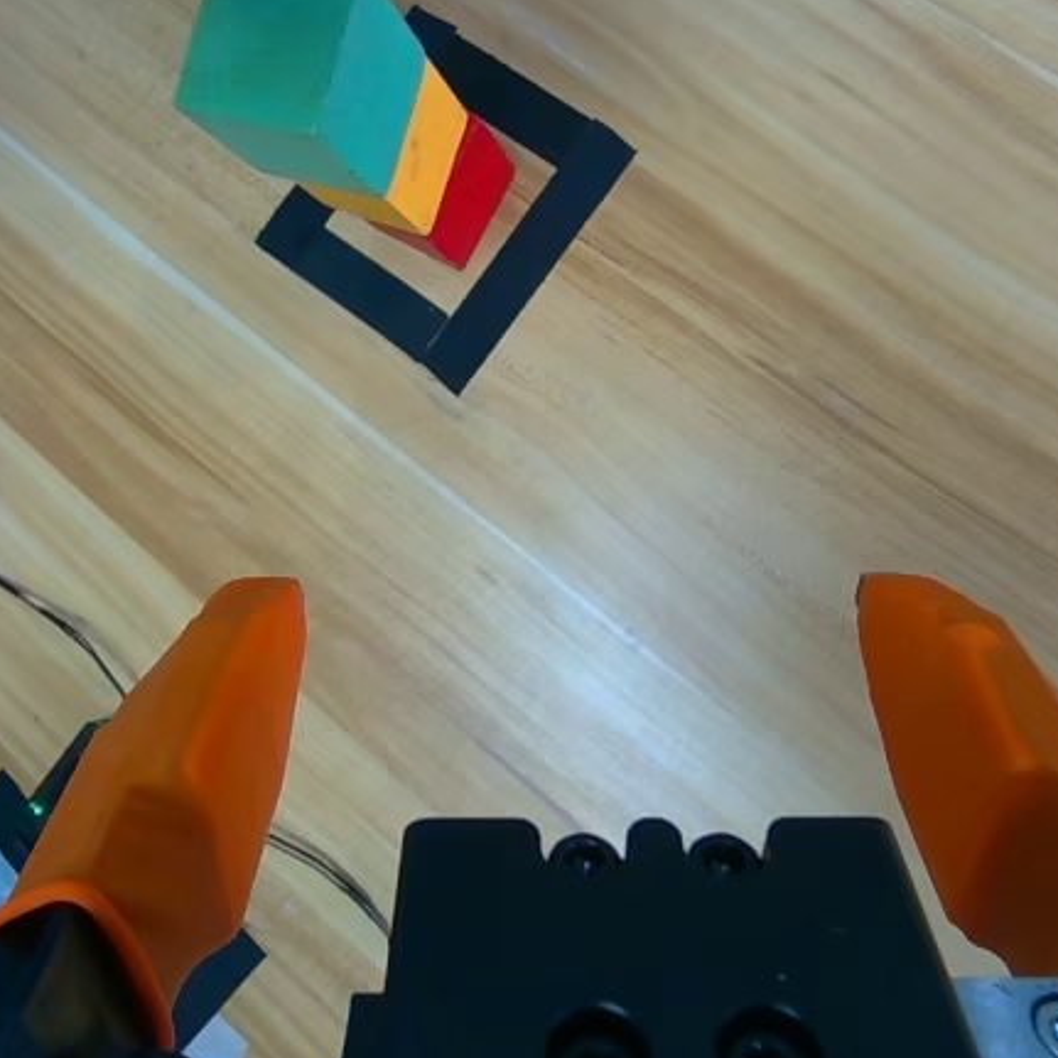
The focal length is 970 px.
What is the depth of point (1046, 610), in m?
0.289
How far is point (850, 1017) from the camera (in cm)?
6.8
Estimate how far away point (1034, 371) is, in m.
0.291
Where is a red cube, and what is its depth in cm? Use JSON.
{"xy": [474, 190], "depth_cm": 30.9}
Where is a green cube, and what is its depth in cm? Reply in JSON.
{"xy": [298, 62], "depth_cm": 22.0}
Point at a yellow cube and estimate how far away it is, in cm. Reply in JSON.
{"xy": [425, 146], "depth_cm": 27.1}
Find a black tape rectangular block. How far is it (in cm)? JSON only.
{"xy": [533, 219], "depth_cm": 33.1}
